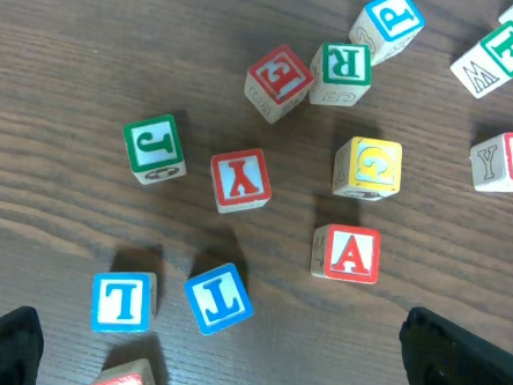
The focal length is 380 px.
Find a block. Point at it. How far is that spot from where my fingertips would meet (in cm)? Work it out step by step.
Where the fingertips would meet: at (214, 329), depth ≈ 9.5 cm
Block: at (279, 82), depth ≈ 22.3 cm
Ahead = object depth - fingertip depth = 22.3 - 9.5 = 12.8 cm
Right of the fingertips ≈ 3.7 cm
Down from the fingertips ≈ -10.2 cm
Straight-line distance = √(ahead² + right² + down²) = √(12.8² + 3.7² + (-10.2)²) = 16.8 cm
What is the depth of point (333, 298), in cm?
23.2
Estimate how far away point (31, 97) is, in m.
0.250
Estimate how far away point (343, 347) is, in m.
0.228
